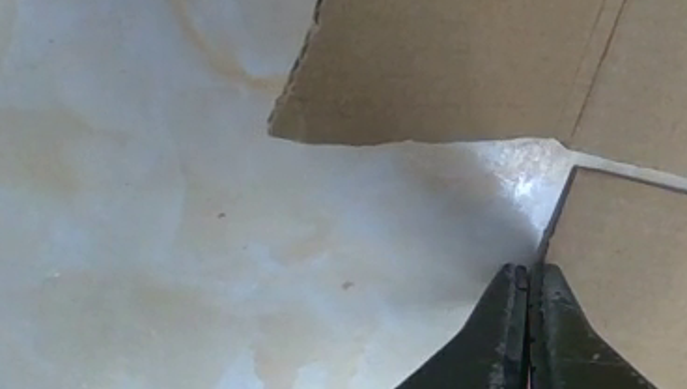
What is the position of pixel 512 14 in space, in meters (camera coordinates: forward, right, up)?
(0.127, 0.027, 0.029)

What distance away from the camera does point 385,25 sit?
12.6cm

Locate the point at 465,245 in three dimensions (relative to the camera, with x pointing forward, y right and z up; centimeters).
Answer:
(14.5, 2.2, -0.9)

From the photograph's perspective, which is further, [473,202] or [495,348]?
[473,202]

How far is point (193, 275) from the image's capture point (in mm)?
142

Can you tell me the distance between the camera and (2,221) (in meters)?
0.135

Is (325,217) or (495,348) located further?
(325,217)

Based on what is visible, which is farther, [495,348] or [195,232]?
[195,232]

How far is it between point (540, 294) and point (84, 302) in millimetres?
73

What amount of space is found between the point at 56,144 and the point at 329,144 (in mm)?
39

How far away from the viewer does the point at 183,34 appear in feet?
0.411

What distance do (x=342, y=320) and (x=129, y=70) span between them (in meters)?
0.055

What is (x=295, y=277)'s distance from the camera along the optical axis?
14.4 cm

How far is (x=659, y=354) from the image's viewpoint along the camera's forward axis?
0.158 metres

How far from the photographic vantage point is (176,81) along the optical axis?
0.421 ft

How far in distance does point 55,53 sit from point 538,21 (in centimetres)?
7.2

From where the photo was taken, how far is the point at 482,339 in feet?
0.341

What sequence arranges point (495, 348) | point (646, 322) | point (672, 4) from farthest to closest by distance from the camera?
point (646, 322)
point (672, 4)
point (495, 348)

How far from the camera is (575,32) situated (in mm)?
129

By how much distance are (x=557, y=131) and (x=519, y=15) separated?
22mm

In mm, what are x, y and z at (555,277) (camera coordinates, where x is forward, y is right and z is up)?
(132, 35, -14)

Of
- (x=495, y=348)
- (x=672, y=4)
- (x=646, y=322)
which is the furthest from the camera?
(x=646, y=322)
